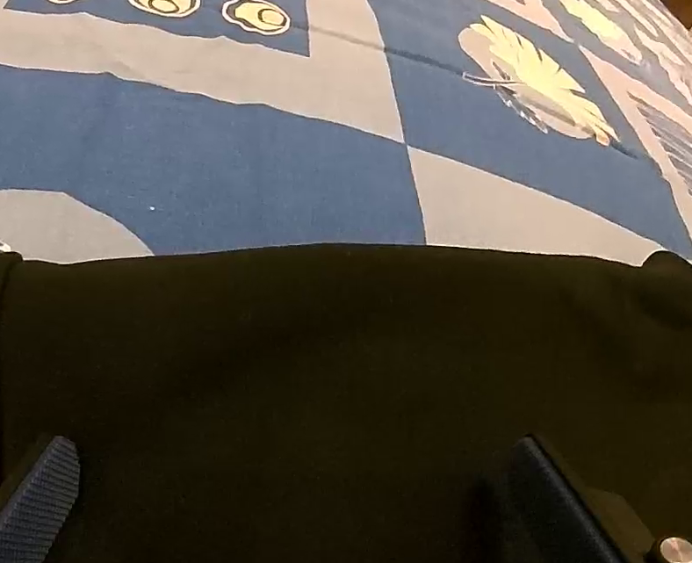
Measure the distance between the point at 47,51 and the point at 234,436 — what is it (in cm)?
16.7

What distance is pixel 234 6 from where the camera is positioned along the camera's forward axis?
9.38 inches

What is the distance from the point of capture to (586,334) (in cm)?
16.5

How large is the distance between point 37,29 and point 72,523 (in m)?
0.19

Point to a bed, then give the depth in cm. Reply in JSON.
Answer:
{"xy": [116, 120], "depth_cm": 16.7}

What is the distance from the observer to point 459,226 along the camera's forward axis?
0.20m

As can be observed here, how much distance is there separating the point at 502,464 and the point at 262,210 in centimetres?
10.5

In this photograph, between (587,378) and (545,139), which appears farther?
(545,139)

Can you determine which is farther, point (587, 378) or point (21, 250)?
point (587, 378)

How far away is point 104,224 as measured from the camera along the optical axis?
0.14m

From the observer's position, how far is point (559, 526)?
89mm

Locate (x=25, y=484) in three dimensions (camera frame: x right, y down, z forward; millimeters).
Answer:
(-54, 35, 76)

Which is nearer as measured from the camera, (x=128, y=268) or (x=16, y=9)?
(x=128, y=268)

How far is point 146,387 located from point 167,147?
0.09 meters

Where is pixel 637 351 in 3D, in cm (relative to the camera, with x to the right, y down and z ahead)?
(10.5, 2.4, 17.2)

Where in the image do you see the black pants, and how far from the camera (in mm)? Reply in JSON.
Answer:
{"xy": [335, 403], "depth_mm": 126}

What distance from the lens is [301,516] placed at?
109mm

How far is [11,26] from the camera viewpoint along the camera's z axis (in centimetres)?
17.6

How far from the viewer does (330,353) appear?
0.428 feet
